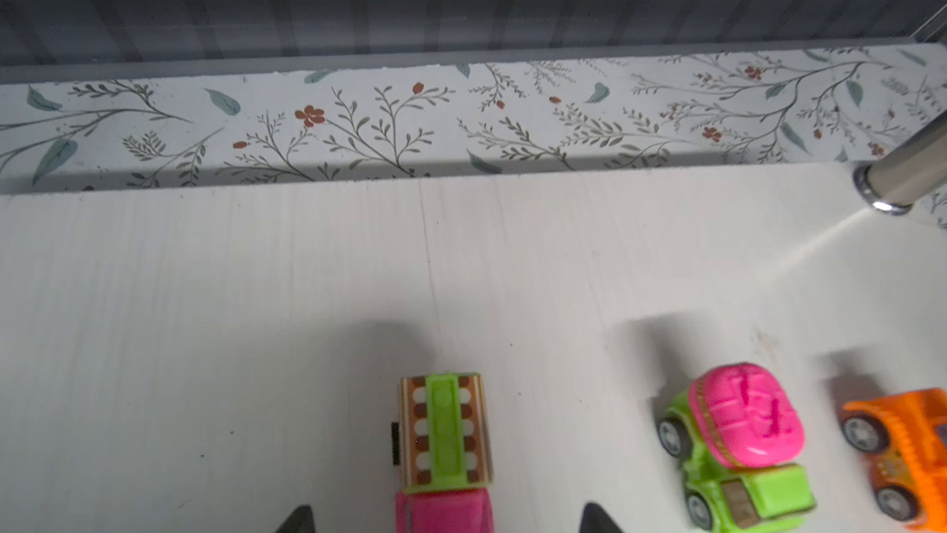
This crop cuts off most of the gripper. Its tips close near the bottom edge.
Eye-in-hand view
Estimate how much forward motion is left before the fingertips draw even with the pink drum located at (737, 453).
2.8 centimeters.

Does aligning the hand with the pink drum located at (737, 453) involve moving right? (Y/N)
Y.

In this image, is the orange digger located at (933, 459) less than 10 centimeters from the tips of the fingers? (Y/N)
N.

